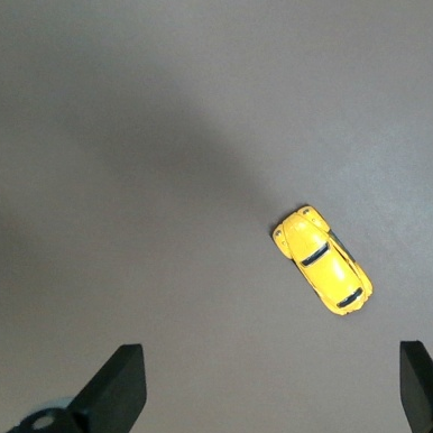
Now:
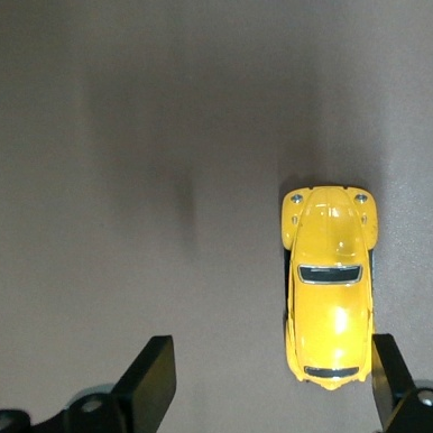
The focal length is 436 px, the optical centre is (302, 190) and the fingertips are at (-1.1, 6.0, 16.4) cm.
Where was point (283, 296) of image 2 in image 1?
[308, 282]
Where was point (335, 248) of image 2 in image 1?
[310, 242]
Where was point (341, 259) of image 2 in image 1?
[316, 245]
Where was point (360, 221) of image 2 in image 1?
[312, 222]
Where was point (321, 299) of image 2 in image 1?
[320, 268]
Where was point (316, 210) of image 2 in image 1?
[290, 231]
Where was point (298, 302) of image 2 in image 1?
[312, 277]
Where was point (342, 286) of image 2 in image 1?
[325, 256]
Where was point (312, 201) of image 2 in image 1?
[286, 229]
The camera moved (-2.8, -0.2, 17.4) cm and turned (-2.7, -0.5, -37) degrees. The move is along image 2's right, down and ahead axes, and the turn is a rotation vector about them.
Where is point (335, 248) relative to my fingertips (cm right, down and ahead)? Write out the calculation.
Match in image 1: (310, 242)
Lens distortion: small
Corrected for the turn = (310, 242) rotated by (2.7, 0.5, 37) degrees = (287, 218)
Disparity in x = 287 - 335 = -48 px
Pixels from centre = 287 - 302 = -15 px
Depth = (focal length · move right - pixels from centre · move ahead) / disparity = (436 · (-2.8) - (-15) · 17.4) / (-48) = (-1220.8 - (-261)) / (-48) = -959.8 / (-48) = 20.0 cm
Right of the camera = (x - centre x) · depth / focal length = (335 - 302) · 20.0 / 436 = 1.5 cm
Down from the camera = (y - centre y) · depth / focal length = (248 - 190) · 20.0 / 436 = 2.7 cm
Offset = (right, down, depth) - fingertips = (1.5, 2.7, 20.0) - (-1.1, 6.0, 16.4) = (2.6, -3.3, 3.6) cm
Is that point where the fingertips would close? no
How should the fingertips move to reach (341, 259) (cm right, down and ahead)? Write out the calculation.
Match in image 1: (316, 245)
Lens distortion: small
Corrected for the turn = (316, 245) rotated by (2.7, 0.5, 37) degrees = (290, 224)
Disparity in x = 290 - 341 = -51 px
Pixels from centre = 290 - 302 = -12 px
Depth = (focal length · move right - pixels from centre · move ahead) / disparity = (436 · (-2.8) - (-12) · 17.4) / (-51) = (-1220.8 - (-208.8)) / (-51) = -1012 / (-51) = 19.8 cm
Right of the camera = (x - centre x) · depth / focal length = (341 - 302) · 19.8 / 436 = 1.8 cm
Down from the camera = (y - centre y) · depth / focal length = (259 - 190) · 19.8 / 436 = 3.1 cm
Offset = (right, down, depth) - fingertips = (1.8, 3.1, 19.8) - (-1.1, 6.0, 16.4) = (2.9, -2.9, 3.4) cm
Is that point where the fingertips would close? no
